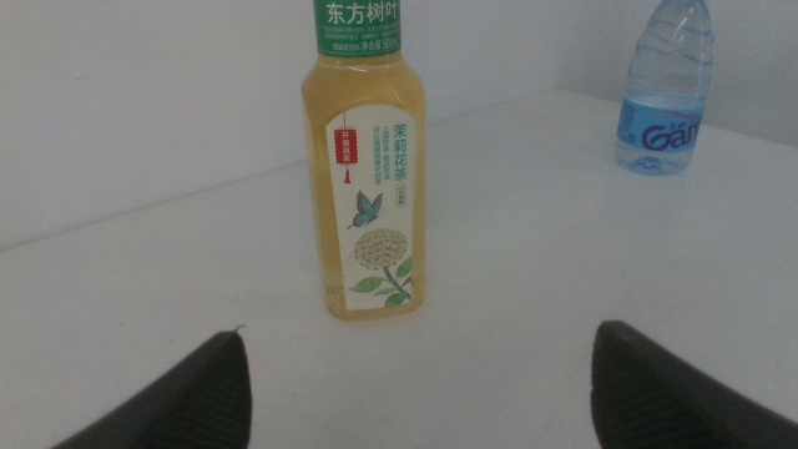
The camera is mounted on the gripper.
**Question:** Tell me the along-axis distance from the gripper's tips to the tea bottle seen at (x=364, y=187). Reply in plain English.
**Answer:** Close to 16.7 cm.

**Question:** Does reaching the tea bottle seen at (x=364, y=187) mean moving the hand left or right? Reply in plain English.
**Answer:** Left, no doubt.

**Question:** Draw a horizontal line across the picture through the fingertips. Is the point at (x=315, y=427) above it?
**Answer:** No.

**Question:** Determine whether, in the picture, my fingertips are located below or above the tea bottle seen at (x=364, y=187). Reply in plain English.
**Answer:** In the picture, the fingertips are below the tea bottle seen at (x=364, y=187).

